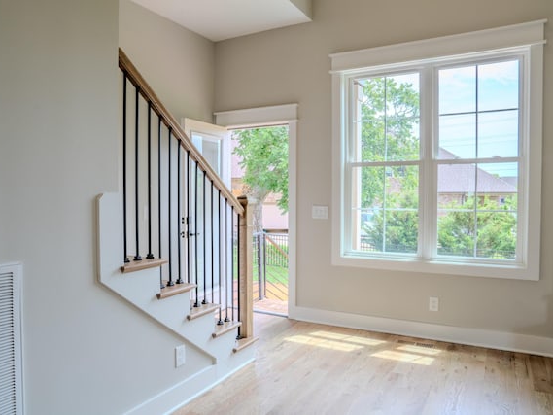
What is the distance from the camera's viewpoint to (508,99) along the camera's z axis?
11.3 ft

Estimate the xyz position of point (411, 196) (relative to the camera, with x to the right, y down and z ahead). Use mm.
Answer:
(1223, -97, 3791)

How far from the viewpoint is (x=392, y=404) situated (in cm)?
255

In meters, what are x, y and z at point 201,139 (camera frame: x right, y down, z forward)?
(-0.77, -0.70, 4.22)

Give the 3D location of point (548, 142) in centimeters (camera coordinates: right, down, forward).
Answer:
(209, -50, 325)

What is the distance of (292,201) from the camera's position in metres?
4.23

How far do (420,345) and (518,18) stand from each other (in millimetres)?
2744

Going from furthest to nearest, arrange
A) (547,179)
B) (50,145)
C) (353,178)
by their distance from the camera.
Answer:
(353,178), (547,179), (50,145)

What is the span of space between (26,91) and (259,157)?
664 cm

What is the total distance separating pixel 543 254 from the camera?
3.28 m

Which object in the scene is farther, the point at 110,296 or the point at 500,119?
the point at 500,119

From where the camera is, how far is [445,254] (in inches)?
145

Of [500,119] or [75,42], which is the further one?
[500,119]

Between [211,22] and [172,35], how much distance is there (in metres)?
0.40

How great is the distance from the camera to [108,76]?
2.04 meters

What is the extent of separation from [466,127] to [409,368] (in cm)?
204

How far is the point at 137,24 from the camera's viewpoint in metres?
3.58

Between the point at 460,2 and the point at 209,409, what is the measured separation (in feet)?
11.9

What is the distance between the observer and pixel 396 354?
334 cm

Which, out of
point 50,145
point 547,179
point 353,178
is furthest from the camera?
point 353,178

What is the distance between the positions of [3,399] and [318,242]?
2977 mm

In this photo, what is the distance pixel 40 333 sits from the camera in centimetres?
173

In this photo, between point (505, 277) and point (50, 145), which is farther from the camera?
point (505, 277)
